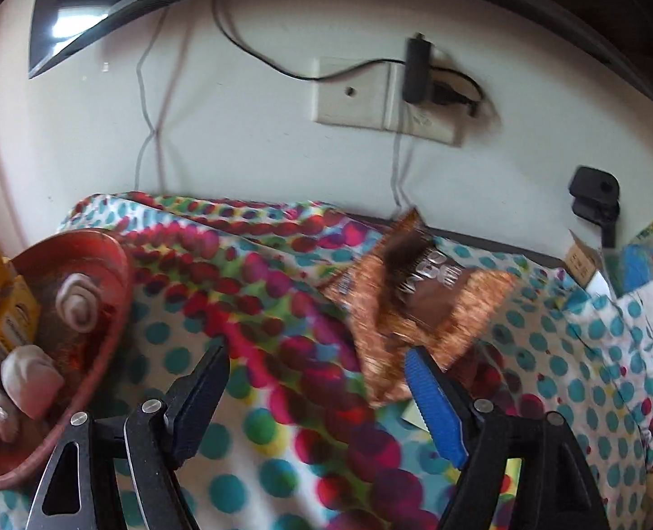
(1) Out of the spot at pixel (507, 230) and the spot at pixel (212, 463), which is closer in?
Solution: The spot at pixel (212, 463).
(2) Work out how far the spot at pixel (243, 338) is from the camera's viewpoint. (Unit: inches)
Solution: 7.7in.
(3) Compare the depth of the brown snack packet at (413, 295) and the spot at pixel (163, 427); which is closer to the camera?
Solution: The spot at pixel (163, 427).
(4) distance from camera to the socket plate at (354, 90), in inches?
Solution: 10.7in.
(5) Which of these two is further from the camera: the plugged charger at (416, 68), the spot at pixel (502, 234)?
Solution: The spot at pixel (502, 234).
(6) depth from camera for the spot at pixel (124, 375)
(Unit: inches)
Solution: 6.2in.
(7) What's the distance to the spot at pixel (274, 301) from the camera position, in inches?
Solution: 9.1in.
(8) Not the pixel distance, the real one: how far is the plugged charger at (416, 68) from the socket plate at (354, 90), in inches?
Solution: 3.4in.
